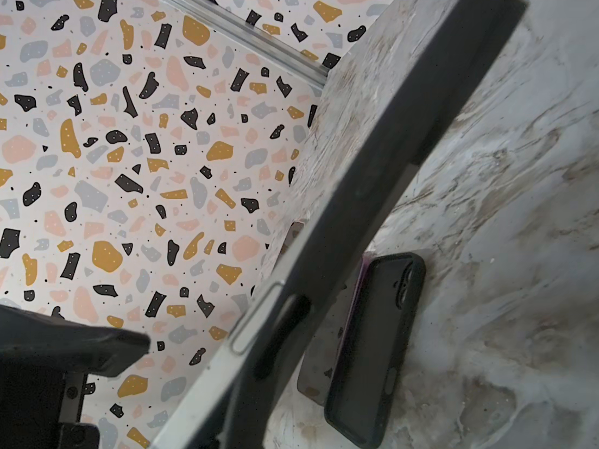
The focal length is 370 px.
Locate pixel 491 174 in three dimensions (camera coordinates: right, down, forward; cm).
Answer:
(13.4, -3.2, 30.0)

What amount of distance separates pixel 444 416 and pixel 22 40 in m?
0.918

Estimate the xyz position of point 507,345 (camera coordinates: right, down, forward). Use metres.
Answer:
(0.115, 0.065, 0.230)

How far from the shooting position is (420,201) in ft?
1.188

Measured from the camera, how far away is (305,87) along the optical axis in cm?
89.6

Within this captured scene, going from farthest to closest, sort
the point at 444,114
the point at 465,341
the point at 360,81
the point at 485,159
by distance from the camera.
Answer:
the point at 360,81 > the point at 485,159 > the point at 465,341 > the point at 444,114

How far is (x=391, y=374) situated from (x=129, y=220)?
616 millimetres

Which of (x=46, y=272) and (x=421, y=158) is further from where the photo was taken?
(x=46, y=272)

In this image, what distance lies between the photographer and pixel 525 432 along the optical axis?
0.201m

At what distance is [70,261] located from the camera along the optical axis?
0.664m

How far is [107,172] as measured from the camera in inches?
28.13

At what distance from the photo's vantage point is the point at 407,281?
1.054ft

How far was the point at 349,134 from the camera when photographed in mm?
590

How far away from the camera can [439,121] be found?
0.223ft

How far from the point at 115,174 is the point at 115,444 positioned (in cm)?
51.6

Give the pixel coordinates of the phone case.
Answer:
(461, 33)

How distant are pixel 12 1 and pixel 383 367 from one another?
0.926 metres

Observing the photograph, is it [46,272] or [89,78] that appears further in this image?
[89,78]
